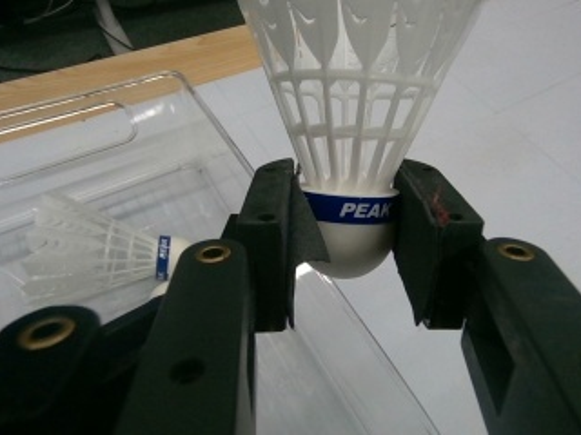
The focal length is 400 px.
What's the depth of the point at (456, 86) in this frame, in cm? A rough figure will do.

37 centimeters

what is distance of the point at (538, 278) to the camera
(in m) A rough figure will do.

0.07 meters

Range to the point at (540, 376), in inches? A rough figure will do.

2 inches

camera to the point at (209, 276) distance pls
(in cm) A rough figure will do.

7 centimeters

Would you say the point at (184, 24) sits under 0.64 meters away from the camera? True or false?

False

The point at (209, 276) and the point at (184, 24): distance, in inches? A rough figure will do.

66 inches

